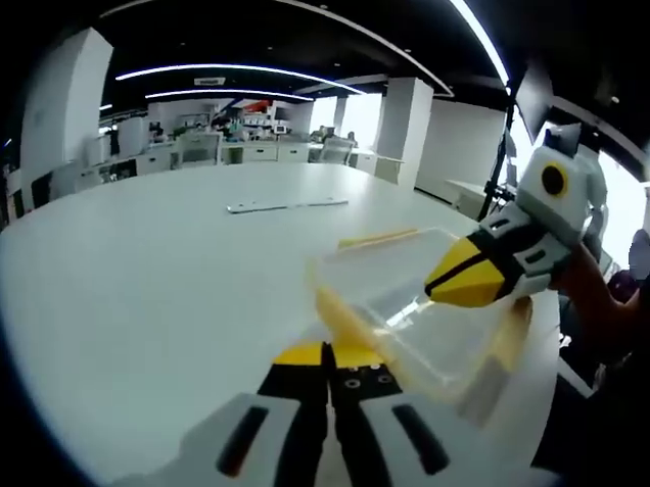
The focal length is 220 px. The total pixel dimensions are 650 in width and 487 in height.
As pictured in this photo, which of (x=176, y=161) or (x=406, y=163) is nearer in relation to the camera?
(x=176, y=161)

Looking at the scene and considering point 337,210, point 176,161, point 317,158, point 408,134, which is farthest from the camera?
point 408,134

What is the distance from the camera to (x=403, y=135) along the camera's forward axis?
4016 mm

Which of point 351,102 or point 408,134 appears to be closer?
point 408,134

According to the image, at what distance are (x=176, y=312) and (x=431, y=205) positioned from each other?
79.3 centimetres

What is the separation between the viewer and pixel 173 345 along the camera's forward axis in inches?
5.59

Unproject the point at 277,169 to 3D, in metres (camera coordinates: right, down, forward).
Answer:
(-0.198, -0.304, 0.840)

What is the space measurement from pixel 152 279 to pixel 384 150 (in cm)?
512.5

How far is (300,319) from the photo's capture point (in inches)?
8.05

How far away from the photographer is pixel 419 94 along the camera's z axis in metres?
3.569

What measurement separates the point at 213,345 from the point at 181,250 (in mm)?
178

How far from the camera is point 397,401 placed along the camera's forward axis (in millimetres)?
53

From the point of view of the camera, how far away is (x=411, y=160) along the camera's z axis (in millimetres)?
4383

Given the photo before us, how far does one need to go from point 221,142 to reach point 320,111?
237.06 inches

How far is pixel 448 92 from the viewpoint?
3604 millimetres

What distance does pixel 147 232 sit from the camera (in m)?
0.292

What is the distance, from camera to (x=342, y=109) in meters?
6.305

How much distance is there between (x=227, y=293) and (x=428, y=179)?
6.163 metres

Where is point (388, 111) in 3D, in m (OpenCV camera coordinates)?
(1.468, -3.054, 4.147)

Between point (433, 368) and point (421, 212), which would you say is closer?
point (433, 368)

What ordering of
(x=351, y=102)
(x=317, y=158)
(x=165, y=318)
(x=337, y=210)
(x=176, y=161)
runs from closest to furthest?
1. (x=165, y=318)
2. (x=337, y=210)
3. (x=176, y=161)
4. (x=317, y=158)
5. (x=351, y=102)

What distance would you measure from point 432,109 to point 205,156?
5806 mm

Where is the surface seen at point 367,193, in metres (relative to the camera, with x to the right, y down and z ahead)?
(0.140, -0.166, 0.689)
